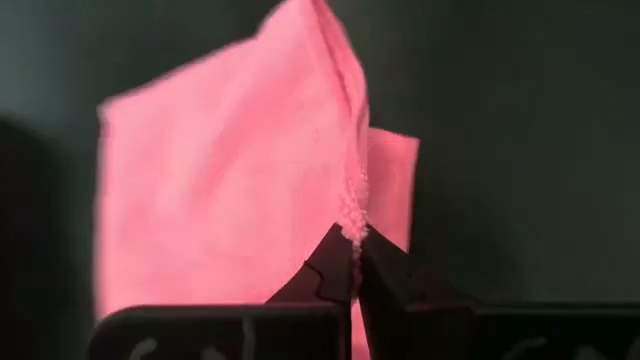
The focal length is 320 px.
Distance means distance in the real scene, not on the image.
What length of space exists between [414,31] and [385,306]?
5.87 inches

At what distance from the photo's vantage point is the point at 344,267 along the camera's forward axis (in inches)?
2.86

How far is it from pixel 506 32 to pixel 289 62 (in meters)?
0.110

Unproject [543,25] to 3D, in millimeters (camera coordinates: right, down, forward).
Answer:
(109, -78, 158)

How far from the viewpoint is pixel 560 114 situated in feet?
0.503

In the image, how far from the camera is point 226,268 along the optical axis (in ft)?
0.518

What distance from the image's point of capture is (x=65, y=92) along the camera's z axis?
0.650 ft

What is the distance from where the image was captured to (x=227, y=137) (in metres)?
0.162

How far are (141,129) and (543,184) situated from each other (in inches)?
8.23

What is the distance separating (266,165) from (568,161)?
0.143 meters

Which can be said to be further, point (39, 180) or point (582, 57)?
point (39, 180)

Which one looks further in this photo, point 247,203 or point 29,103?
point 29,103

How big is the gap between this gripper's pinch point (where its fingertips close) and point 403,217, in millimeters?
58

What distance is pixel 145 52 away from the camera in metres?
0.192

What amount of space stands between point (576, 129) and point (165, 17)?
0.230 meters

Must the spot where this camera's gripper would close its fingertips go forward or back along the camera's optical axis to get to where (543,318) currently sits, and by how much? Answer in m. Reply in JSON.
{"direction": "back", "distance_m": 0.074}

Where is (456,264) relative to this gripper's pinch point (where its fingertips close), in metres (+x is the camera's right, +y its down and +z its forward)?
(0.054, 0.020, 0.046)

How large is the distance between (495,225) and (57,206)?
0.805 feet

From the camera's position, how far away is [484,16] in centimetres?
16.3

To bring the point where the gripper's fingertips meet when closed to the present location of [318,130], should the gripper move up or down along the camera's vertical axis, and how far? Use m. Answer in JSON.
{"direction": "up", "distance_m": 0.043}

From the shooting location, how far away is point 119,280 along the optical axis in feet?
0.556

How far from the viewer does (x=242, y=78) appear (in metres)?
0.165

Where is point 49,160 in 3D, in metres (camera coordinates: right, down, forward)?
(-0.167, -0.014, 0.196)

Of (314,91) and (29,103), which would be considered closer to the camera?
(314,91)

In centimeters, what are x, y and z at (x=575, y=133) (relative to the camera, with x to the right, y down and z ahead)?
(12.0, -2.4, 15.1)
